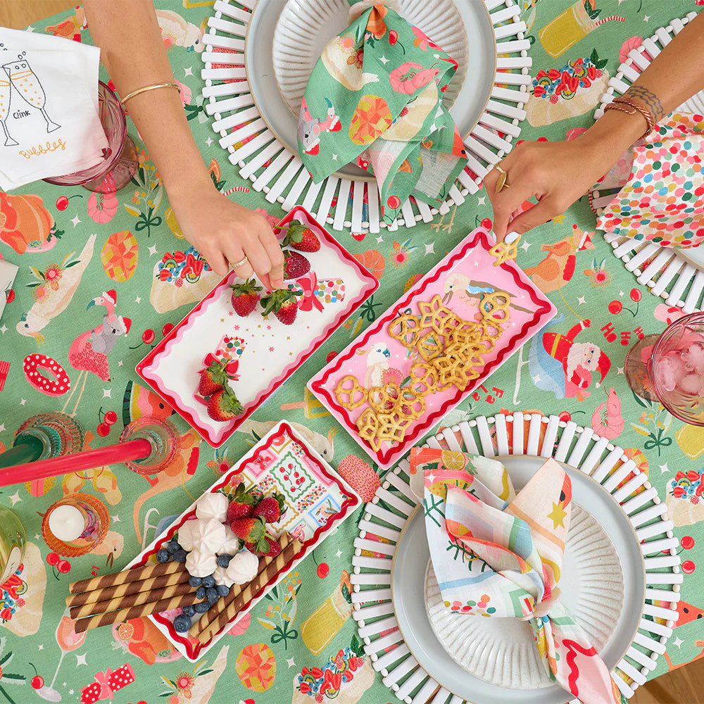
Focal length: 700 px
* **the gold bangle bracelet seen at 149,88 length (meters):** 0.06
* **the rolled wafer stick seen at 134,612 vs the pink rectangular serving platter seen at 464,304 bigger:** pink rectangular serving platter
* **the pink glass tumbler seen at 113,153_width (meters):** 0.10
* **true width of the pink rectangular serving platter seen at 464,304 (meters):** 0.13
